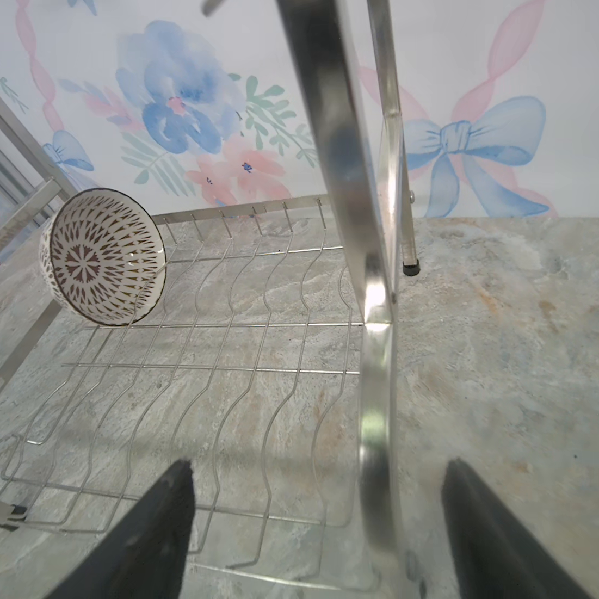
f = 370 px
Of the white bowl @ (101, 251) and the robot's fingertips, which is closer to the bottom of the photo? the robot's fingertips
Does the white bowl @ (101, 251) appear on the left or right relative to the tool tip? left
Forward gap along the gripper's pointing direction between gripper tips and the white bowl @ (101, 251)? 0.260 meters
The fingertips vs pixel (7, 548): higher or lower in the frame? higher
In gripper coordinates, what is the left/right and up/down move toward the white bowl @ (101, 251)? left 0.201 meters, then down 0.051 meters
